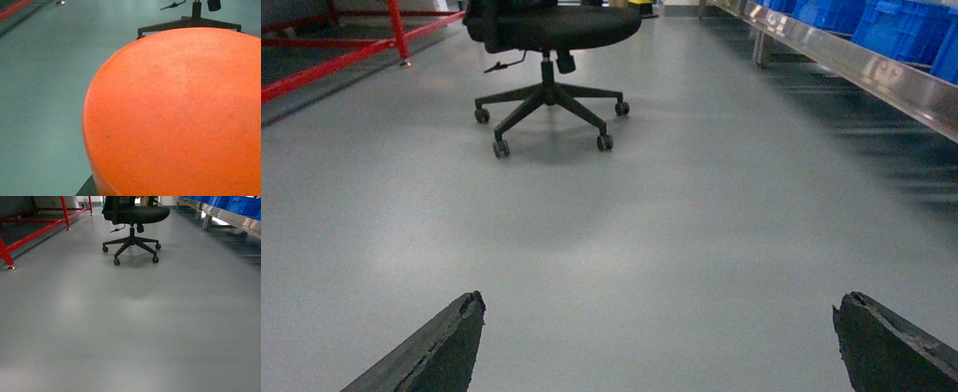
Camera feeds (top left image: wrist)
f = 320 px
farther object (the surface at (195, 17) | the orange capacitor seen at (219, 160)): the surface at (195, 17)
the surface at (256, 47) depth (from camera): 2.6 inches
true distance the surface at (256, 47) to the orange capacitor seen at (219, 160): 1.0 inches
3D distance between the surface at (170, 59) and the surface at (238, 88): 0.6 inches
